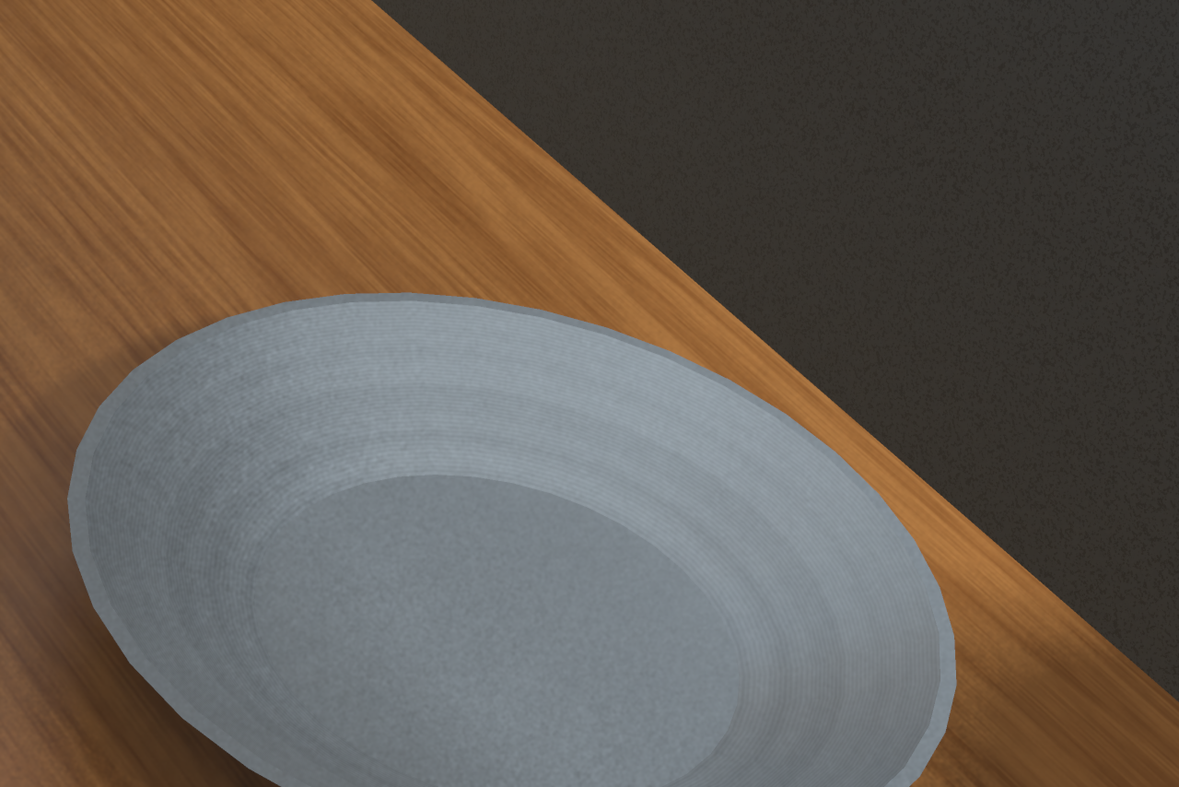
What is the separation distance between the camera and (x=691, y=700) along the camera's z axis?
0.430m

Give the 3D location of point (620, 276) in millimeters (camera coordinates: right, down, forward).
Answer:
(7, -28, 558)

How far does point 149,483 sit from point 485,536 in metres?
0.069

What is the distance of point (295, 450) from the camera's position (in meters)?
0.454

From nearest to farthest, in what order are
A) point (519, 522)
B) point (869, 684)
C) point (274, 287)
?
point (869, 684) → point (519, 522) → point (274, 287)

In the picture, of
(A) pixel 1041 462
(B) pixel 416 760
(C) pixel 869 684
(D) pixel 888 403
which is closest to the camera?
(B) pixel 416 760

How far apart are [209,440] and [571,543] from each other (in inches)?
2.90

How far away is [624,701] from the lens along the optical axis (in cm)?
42.5

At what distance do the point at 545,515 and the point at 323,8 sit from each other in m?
0.224

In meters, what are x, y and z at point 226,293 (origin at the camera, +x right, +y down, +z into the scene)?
(-0.079, -0.022, 0.510)

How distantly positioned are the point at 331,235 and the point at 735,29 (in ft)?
1.360

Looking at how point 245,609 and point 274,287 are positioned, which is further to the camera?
point 274,287

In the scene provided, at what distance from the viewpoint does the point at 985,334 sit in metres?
0.852

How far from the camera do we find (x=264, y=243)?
0.531 m

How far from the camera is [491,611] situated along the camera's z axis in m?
0.437

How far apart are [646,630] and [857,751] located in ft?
0.175

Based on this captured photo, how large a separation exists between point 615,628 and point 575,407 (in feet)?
0.191

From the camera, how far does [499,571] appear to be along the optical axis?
44.7 centimetres

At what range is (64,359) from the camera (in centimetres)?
47.5

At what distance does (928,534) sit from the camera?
501 millimetres

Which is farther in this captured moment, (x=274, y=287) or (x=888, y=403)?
(x=888, y=403)

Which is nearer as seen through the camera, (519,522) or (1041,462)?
(519,522)

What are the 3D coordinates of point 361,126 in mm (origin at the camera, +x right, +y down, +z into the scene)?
(-57, -67, 588)
